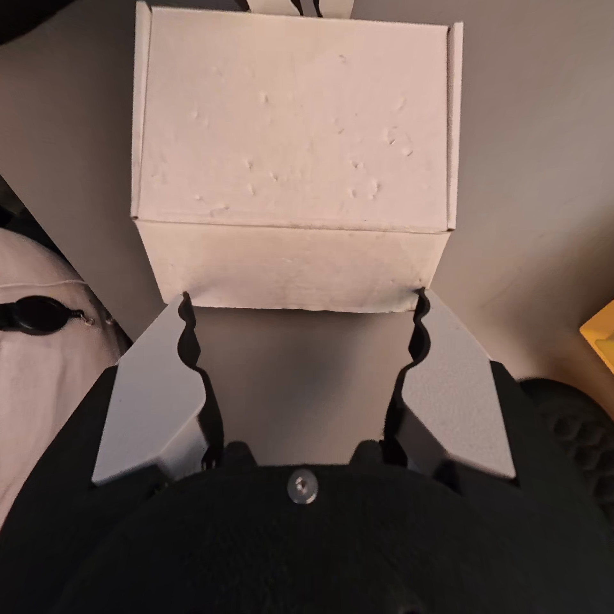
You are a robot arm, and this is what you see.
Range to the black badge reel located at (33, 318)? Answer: 19.0 centimetres
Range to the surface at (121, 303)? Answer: 17.1 centimetres
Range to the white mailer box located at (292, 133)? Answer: 12.2 centimetres
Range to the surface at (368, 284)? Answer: 14.2 centimetres
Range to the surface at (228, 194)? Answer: 12.0 centimetres
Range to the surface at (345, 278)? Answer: 13.9 centimetres
